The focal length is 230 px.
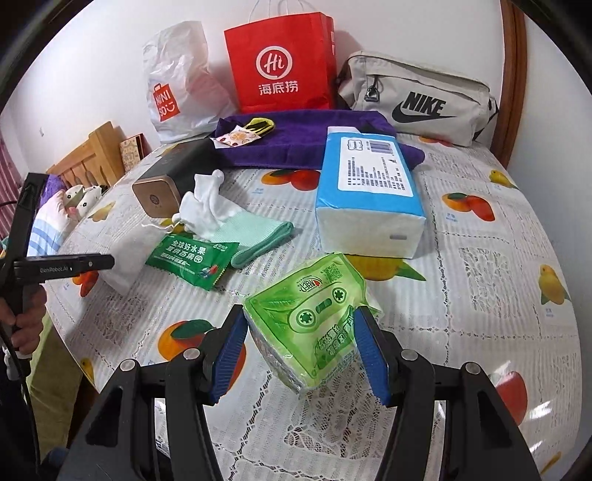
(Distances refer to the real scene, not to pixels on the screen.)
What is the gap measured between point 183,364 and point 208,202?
0.203 m

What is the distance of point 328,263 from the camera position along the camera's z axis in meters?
0.136

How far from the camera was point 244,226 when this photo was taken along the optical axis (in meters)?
0.236

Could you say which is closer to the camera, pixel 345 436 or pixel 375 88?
pixel 345 436

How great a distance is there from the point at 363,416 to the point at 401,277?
0.118 m

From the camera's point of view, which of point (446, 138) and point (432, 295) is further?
point (446, 138)

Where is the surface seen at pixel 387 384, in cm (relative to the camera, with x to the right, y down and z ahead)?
(2.9, 4.4, 6.3)

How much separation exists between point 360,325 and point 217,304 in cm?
13.1

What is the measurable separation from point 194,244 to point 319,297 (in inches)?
6.45

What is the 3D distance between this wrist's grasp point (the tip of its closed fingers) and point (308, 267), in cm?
2.8

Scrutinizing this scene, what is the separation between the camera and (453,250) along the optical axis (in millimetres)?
196

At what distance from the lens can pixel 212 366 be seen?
67 mm

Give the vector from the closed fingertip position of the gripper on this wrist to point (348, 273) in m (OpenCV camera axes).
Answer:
(0.027, -0.023, 0.006)

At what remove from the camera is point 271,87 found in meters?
0.419

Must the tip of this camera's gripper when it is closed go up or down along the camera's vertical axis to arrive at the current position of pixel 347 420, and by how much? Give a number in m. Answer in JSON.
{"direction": "down", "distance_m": 0.071}

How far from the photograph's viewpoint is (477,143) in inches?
16.00

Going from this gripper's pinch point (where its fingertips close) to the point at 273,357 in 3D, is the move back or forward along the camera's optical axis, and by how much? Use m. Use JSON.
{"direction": "back", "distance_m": 0.025}

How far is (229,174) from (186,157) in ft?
0.267

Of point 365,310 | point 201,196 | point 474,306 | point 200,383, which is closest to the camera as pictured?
point 200,383

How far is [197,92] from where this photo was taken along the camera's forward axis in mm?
397

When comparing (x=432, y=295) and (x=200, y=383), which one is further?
(x=432, y=295)

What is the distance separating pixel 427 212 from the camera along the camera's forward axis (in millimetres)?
236

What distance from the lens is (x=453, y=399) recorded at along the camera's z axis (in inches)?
2.15

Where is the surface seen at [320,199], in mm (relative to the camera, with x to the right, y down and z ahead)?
(15, -41, 175)

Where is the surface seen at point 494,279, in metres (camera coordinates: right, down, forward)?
(0.194, 0.028, 0.165)

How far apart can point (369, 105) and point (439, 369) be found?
48.7 centimetres

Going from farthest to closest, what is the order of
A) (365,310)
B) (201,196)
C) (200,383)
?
1. (201,196)
2. (365,310)
3. (200,383)
